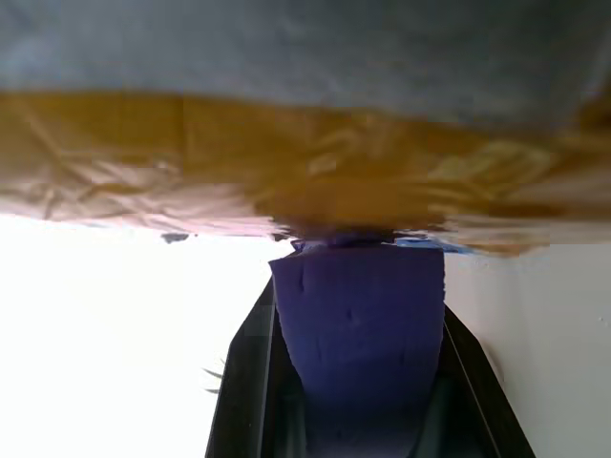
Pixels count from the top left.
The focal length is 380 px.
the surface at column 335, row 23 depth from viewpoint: 0.03 m
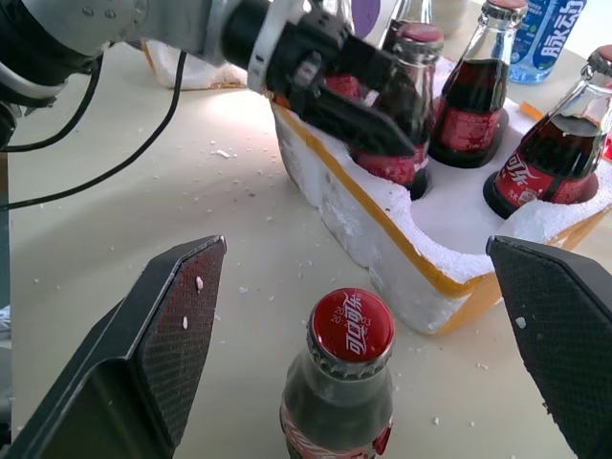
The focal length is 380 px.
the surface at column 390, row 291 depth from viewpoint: 0.28 m
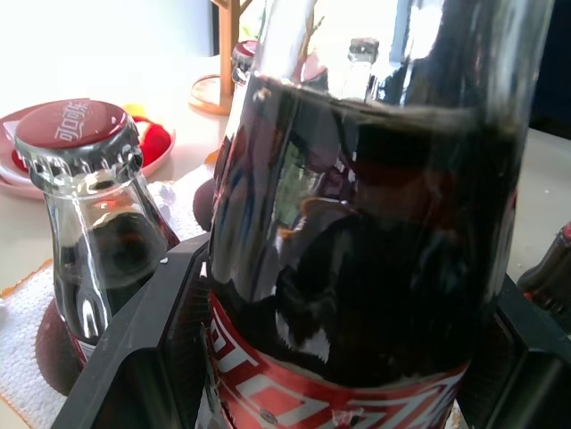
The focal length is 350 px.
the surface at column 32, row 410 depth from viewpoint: 0.11 m
